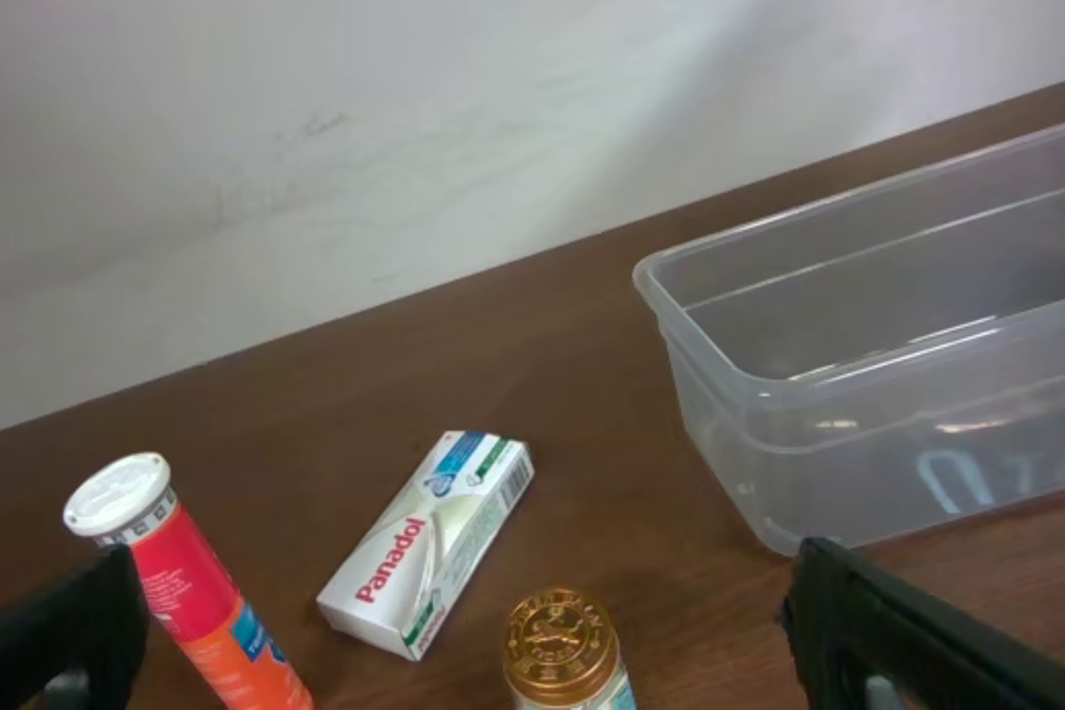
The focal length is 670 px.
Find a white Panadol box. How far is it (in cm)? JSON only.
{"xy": [390, 594], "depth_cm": 28.8}
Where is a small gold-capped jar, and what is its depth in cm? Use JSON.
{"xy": [563, 665], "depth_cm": 20.6}
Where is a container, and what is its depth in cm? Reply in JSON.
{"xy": [891, 321], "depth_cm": 35.5}
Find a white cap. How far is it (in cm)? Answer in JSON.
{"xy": [126, 487], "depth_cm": 20.3}
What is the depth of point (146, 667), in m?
0.33
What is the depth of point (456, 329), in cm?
54.2
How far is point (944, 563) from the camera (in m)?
0.26
